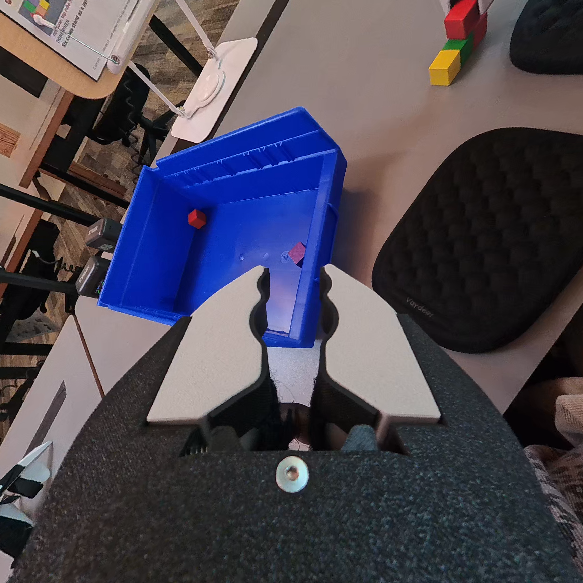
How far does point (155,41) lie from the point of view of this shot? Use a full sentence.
The estimated depth of point (155,41) from the camera is 3.099 m.
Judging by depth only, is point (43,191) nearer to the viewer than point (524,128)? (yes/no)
no
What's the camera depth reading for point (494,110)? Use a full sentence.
Point (494,110) is at a depth of 0.245 m.
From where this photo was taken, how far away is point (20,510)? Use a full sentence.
The z-distance from the camera to point (20,510) is 0.544 m.
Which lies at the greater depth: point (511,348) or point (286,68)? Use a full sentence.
Between point (511,348) and point (286,68), the greater distance from the camera belongs to point (286,68).
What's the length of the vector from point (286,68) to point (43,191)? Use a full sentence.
Between point (286,68) and point (43,191), the distance is 1.732 m.
